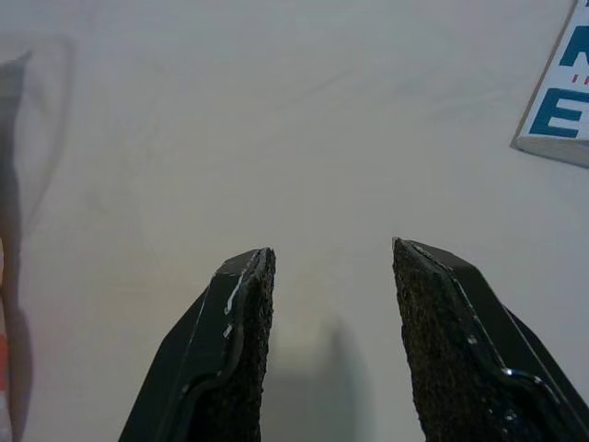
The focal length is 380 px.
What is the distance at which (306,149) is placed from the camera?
260 millimetres

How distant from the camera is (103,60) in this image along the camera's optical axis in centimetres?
37.9

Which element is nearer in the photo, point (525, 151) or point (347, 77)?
point (525, 151)

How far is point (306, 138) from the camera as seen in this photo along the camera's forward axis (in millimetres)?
264

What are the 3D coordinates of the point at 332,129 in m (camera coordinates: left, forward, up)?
(-0.025, 0.263, 0.065)

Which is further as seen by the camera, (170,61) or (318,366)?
(170,61)

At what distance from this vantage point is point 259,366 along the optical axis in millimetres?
85

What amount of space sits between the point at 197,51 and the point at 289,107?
0.425 ft

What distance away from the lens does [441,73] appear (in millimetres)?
262

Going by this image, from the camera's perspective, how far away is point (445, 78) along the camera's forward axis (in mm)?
259

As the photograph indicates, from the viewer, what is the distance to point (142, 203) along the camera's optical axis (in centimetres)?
27.2

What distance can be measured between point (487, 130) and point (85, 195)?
0.291m

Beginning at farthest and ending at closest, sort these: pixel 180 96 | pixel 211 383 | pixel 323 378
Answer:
1. pixel 180 96
2. pixel 323 378
3. pixel 211 383

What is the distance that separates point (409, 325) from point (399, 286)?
0.54 inches

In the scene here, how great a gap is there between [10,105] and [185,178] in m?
0.245

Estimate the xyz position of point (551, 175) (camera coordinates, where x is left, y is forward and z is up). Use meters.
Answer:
(-0.142, 0.208, 0.026)

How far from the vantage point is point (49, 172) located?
31.3 cm

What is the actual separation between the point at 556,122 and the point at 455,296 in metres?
0.209

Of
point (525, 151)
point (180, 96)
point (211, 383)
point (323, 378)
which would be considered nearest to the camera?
point (211, 383)

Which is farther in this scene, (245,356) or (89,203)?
(89,203)

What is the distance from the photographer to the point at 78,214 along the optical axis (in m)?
0.283

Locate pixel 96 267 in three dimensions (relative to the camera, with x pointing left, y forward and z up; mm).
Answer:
(137, 254, -31)

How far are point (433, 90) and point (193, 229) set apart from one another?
0.189 m
